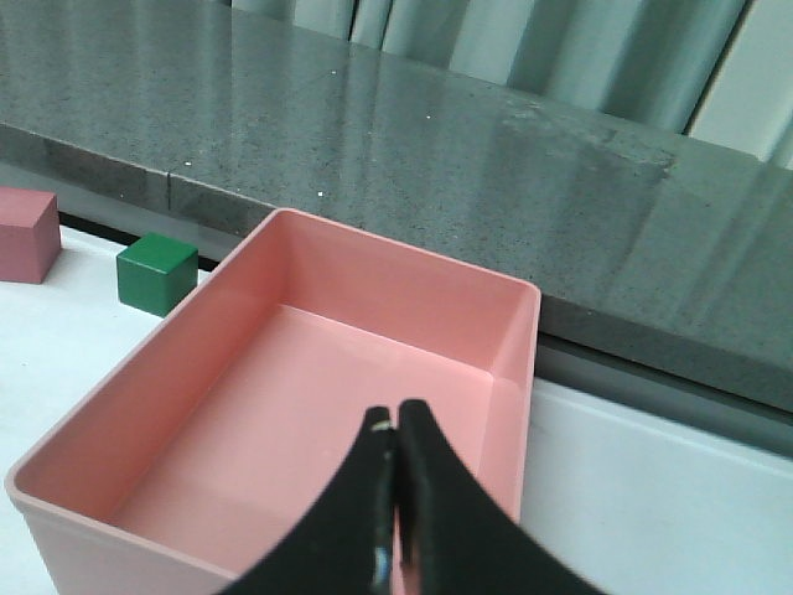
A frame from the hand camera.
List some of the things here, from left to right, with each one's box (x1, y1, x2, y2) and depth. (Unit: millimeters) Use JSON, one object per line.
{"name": "pink block", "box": [0, 187, 61, 284], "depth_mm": 512}
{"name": "pink plastic bin", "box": [6, 209, 540, 595], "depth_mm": 409}
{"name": "green block", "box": [116, 233, 198, 316], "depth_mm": 507}

